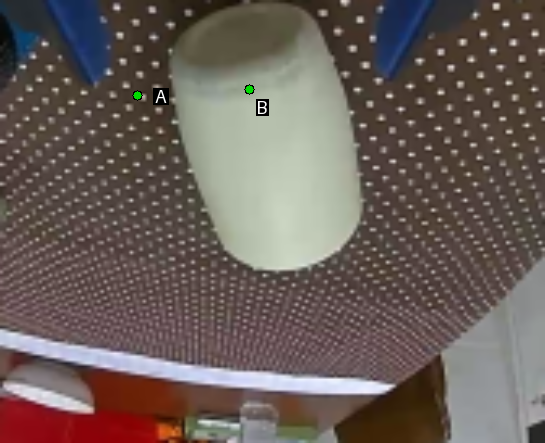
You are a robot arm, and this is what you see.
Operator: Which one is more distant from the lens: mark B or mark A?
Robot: mark A
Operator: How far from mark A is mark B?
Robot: approx. 11.0 centimetres
